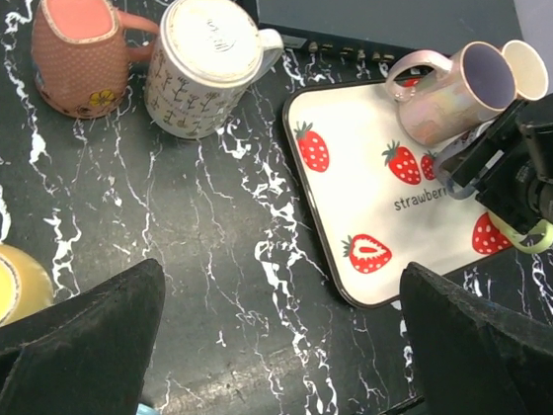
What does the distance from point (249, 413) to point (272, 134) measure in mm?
293

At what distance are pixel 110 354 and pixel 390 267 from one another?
1.436ft

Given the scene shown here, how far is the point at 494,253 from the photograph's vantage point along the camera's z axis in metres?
0.57

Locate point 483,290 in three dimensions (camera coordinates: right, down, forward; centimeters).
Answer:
(27.7, 11.1, 55.8)

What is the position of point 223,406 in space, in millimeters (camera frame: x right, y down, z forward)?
(-49, 188, 398)

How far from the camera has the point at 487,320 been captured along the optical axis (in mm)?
89

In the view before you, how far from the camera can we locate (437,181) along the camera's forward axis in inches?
22.32

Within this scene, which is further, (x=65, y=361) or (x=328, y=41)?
(x=328, y=41)

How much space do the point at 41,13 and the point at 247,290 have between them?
292 millimetres

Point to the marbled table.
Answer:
(202,264)

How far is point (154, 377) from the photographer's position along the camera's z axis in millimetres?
382

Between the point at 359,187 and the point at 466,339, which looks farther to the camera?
the point at 359,187

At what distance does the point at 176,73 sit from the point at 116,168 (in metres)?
0.12

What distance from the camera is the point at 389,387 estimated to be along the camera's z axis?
1.544 feet

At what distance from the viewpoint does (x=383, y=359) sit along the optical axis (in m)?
0.48

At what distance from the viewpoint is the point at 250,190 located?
1.511ft

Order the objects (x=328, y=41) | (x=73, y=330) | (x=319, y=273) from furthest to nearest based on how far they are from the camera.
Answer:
(x=328, y=41)
(x=319, y=273)
(x=73, y=330)

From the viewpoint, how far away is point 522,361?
7.1 centimetres
